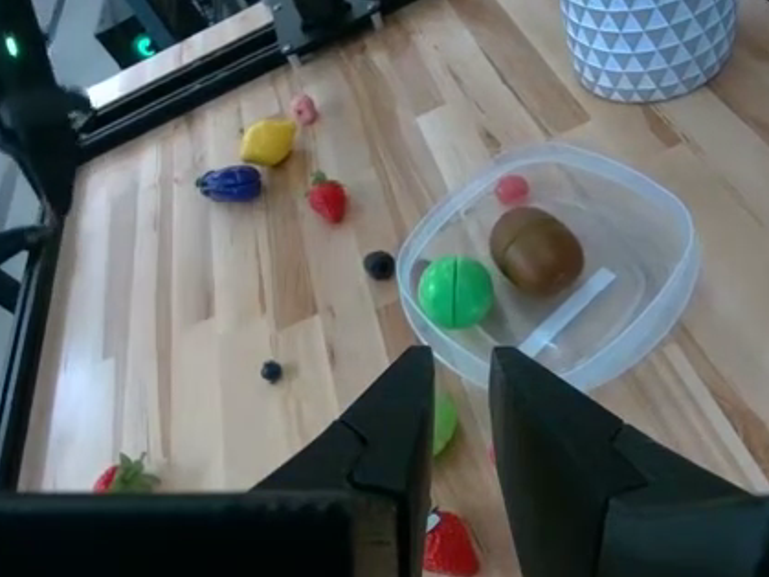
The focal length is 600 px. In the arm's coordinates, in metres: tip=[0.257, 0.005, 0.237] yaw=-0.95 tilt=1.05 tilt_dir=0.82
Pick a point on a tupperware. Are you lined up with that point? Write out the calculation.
Tupperware: at (634, 265)
Going straight down, the gripper lands: below the picture
Offset right in the picture ≈ 0.055 m
Offset up in the picture ≈ 0.199 m
Picture right, in the arm's axes = (cos(yaw), sin(yaw)) = (cos(-0.95), sin(-0.95)) = (0.582, -0.813)
Picture up, in the arm's axes = (-sin(yaw), cos(yaw)) = (0.813, 0.582)
Move = offset right × picture right + offset up × picture up = 0.055 × (0.582, -0.813) + 0.199 × (0.813, 0.582) = (0.194, 0.071) m
Target = tip + move = (0.257, 0.005) + (0.194, 0.071) = (0.451, 0.076) m
Length of the move = √(0.194² + 0.071²) = 0.207 m
Lined up (within 0.02 m)? 0.207 ≥ 0.02, so no
